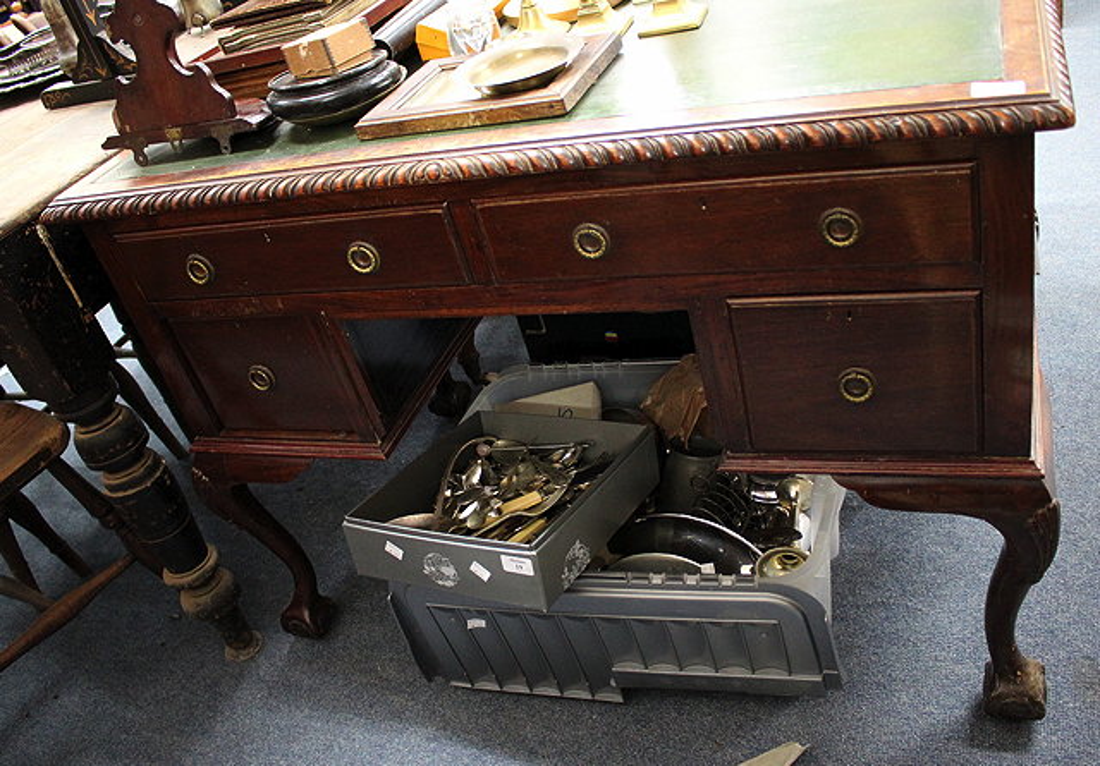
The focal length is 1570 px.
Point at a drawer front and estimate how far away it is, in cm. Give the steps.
Location: (738, 227)
Endpoints: (487, 241), (971, 213)
Apparent span = √((971 - 487)² + (241 - 213)²) = 485 px
True span ≈ 54.5 cm
Distance from the camera = focal length × true span / apparent span = 1570 × 54.5 / 485 = 176.4 cm
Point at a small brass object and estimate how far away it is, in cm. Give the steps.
Location: (521, 62)
Endpoints: (456, 76), (583, 45)
Apparent span = √((583 - 456)² + (76 - 45)²) = 131 px
True span ≈ 16.1 cm
Distance from the camera = focal length × true span / apparent span = 1570 × 16.1 / 131 = 193.0 cm
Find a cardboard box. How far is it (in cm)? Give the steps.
Location: (502, 557)
Endpoints: (354, 557), (657, 471)
Apparent span = √((657 - 354)² + (557 - 471)²) = 315 px
True span ≈ 42.8 cm
Distance from the camera = focal length × true span / apparent span = 1570 × 42.8 / 315 = 213.3 cm
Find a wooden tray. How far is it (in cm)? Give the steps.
Location: (476, 110)
Endpoints: (356, 124), (617, 52)
Apparent span = √((617 - 356)² + (124 - 52)²) = 271 px
True span ≈ 32.9 cm
Distance from the camera = focal length × true span / apparent span = 1570 × 32.9 / 271 = 190.6 cm
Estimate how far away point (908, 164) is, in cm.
166.5
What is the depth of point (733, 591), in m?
2.042
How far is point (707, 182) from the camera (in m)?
1.744
